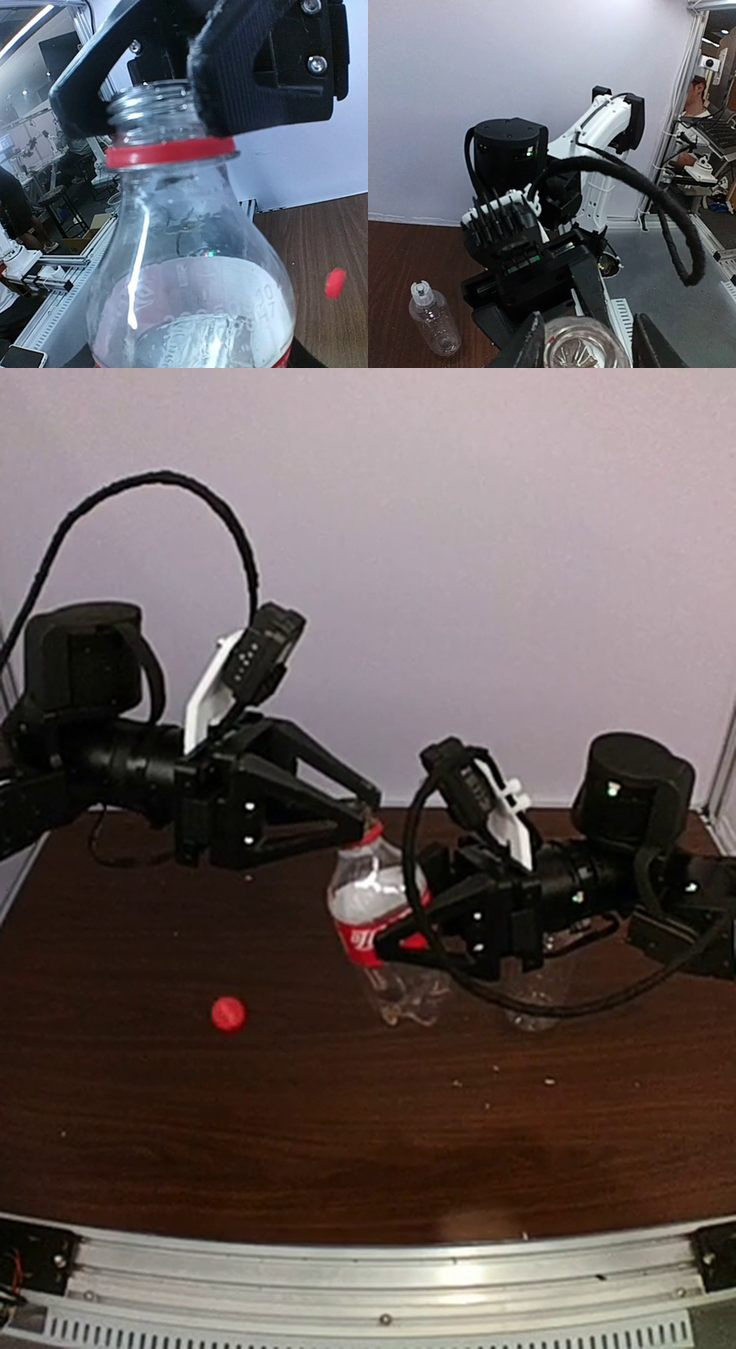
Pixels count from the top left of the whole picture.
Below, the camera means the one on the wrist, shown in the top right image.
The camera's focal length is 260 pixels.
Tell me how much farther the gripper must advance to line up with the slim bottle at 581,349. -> 8 millimeters.
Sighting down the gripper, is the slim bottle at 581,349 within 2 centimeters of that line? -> no
